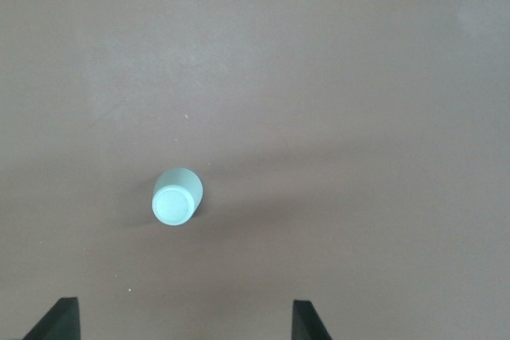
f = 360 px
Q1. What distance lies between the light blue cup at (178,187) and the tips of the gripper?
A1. I estimate 32.2 cm.

